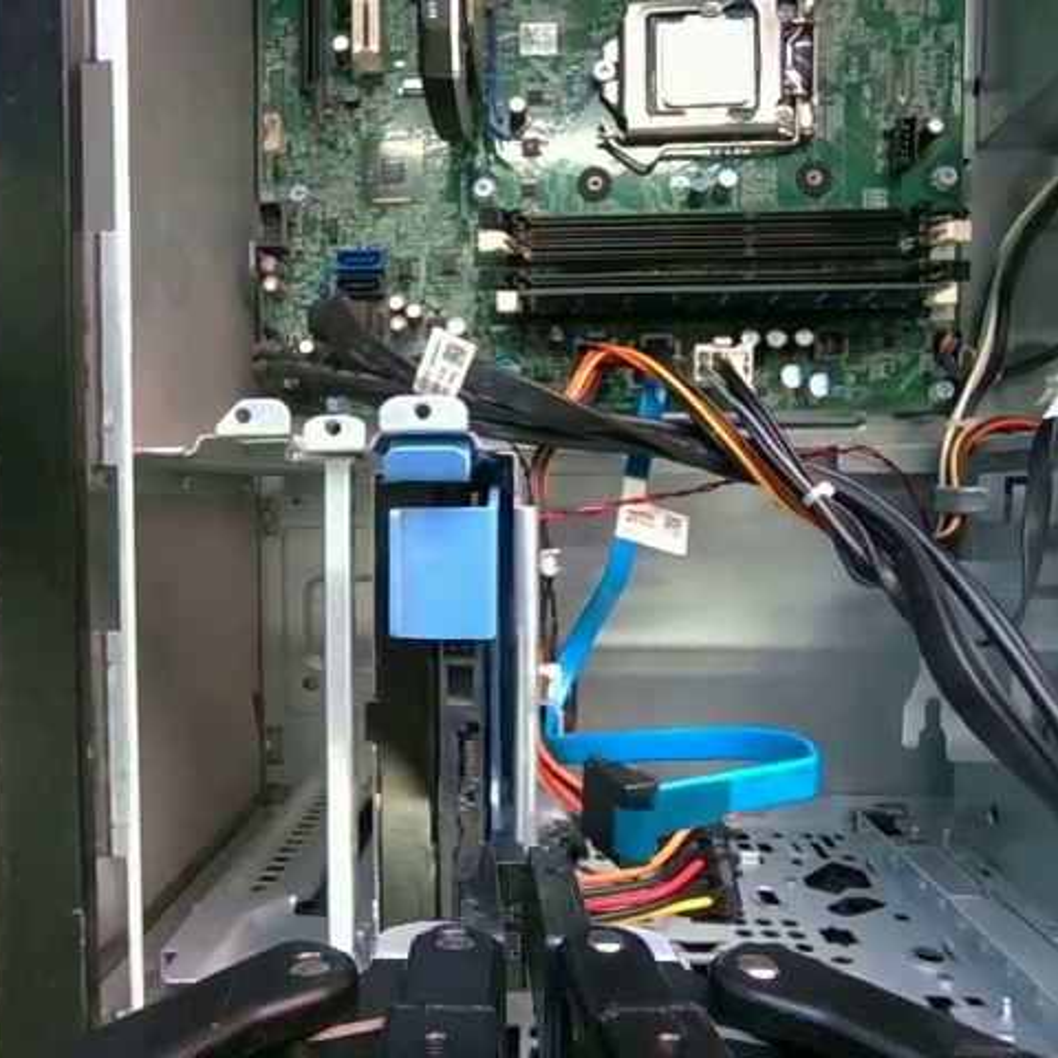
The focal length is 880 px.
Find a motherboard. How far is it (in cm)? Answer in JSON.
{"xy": [693, 181], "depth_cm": 29.8}
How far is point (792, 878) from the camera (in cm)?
27.7
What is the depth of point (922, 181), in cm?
29.6
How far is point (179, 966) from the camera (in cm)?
18.7
